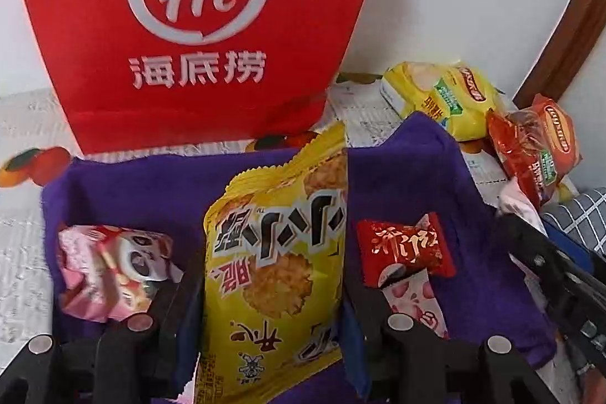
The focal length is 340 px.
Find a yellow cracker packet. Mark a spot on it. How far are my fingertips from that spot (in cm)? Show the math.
Where the fingertips would meet: pixel (268, 259), depth ≈ 13.1 cm
Yellow cracker packet: pixel (275, 230), depth ≈ 8.6 cm
Forward = object depth - fingertip depth = 8.6 - 13.1 = -4.5 cm
Right of the fingertips ≈ 0.2 cm
Down from the fingertips ≈ -2.0 cm
Distance = √(forward² + right² + down²) = √((-4.5)² + 0.2² + (-2.0)²) = 4.9 cm
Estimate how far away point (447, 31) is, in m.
0.383
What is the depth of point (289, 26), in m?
0.216
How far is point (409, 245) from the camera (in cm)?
22.9
